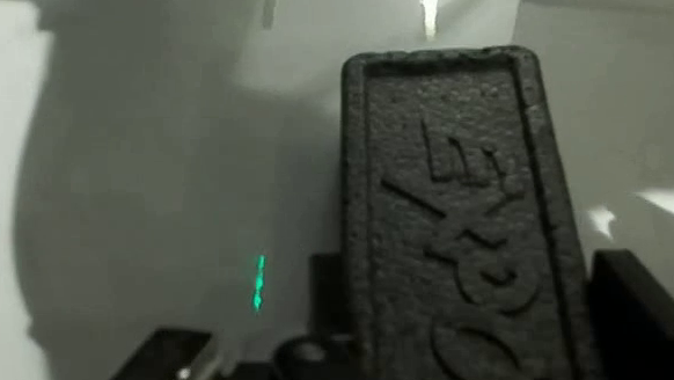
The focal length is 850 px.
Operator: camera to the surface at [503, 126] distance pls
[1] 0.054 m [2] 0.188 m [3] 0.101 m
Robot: 2
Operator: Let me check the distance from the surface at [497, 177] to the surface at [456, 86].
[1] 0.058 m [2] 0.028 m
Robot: 2
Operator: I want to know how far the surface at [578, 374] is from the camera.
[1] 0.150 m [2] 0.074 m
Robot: 1
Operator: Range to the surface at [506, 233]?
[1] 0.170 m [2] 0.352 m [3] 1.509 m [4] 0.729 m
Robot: 1
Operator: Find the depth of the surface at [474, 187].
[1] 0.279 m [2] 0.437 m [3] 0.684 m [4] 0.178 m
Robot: 4
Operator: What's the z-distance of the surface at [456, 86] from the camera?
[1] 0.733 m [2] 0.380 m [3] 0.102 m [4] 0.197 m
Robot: 4
